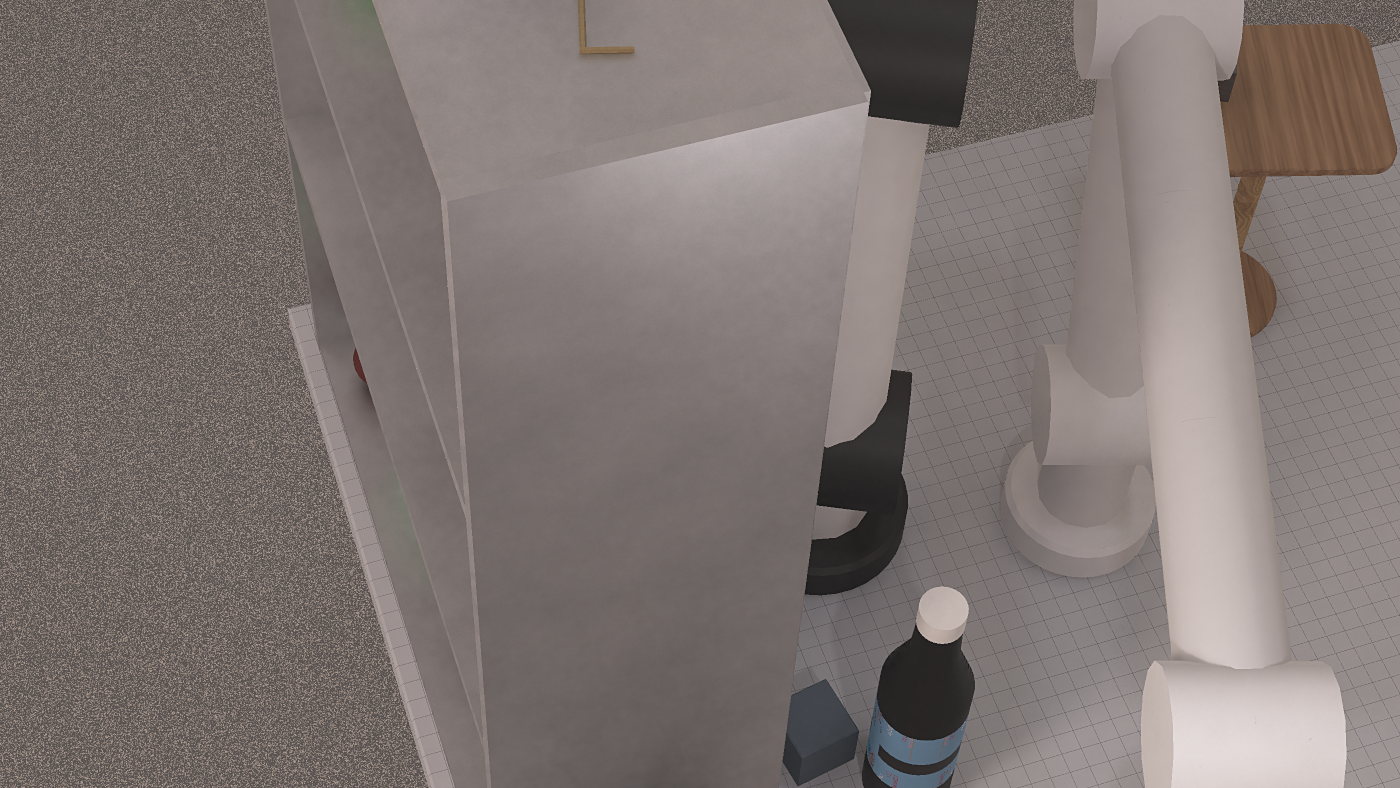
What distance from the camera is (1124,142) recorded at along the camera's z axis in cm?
154.8

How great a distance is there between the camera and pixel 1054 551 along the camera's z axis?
1.82 metres

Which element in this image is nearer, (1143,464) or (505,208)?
(505,208)

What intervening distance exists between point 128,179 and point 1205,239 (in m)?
2.00

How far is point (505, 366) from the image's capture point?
115.1 cm

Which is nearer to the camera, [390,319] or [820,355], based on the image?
[820,355]

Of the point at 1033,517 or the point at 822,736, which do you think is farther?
the point at 1033,517

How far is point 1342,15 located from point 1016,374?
1679 millimetres

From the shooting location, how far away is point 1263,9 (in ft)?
11.27

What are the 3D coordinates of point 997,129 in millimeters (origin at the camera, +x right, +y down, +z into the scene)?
(378, -336, 3304)

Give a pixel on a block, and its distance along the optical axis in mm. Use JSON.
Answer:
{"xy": [818, 733], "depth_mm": 1724}

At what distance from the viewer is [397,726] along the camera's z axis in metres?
2.80

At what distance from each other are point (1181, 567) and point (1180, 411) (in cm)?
9.2

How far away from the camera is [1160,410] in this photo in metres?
1.45

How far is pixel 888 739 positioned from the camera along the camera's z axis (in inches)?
65.49

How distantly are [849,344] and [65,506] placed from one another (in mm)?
1533

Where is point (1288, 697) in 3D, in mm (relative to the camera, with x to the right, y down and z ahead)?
(302, 156, 1336)

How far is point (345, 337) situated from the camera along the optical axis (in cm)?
193.2
